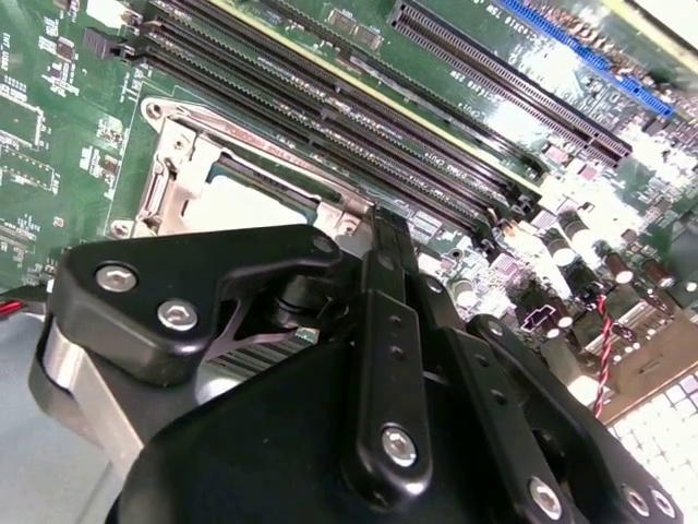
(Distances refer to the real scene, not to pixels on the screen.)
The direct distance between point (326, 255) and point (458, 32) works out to 3.1 inches.
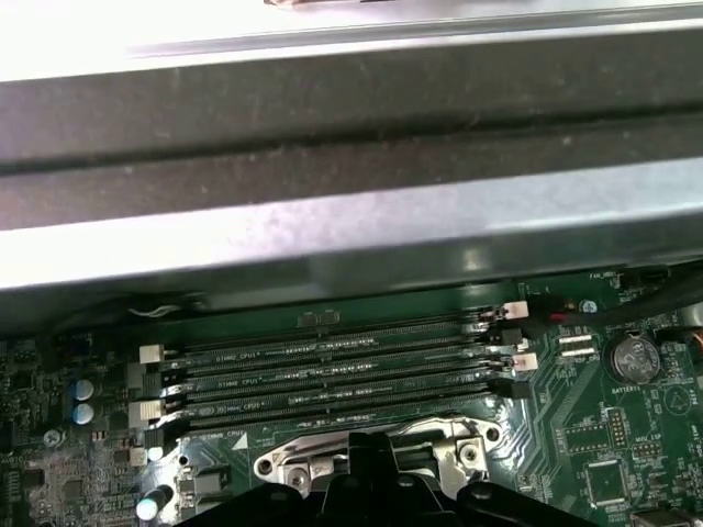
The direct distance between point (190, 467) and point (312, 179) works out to 6.7 inches.
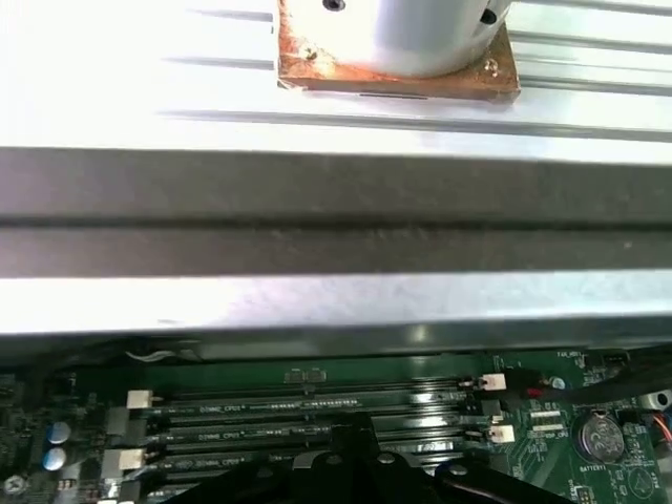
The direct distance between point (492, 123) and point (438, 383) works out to 6.9 inches.
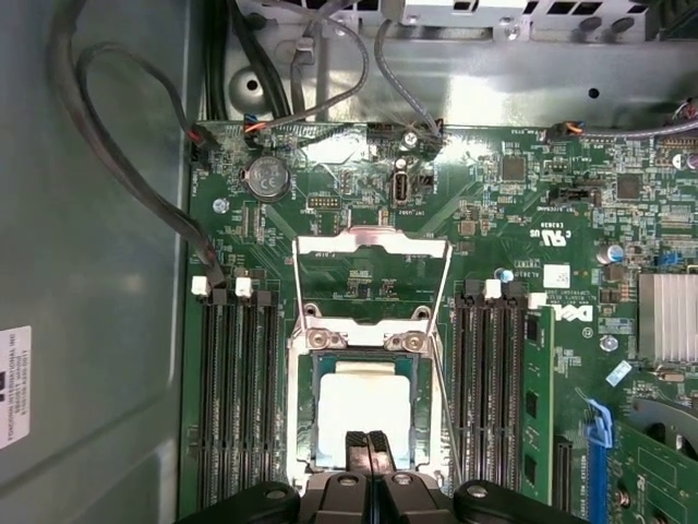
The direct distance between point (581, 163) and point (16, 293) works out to 9.3 inches.
